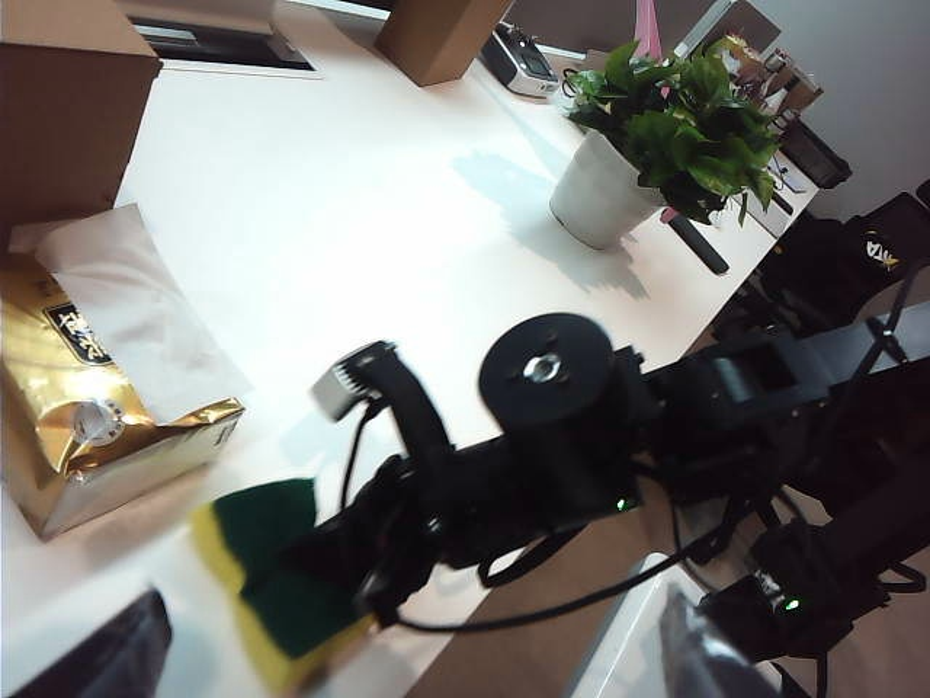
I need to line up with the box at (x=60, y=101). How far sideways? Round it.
7 inches left

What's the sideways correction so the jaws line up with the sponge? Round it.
4 inches left

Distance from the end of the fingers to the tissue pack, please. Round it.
11 inches

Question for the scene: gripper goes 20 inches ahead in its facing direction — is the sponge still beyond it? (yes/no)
no

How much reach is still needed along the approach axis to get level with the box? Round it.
10 inches

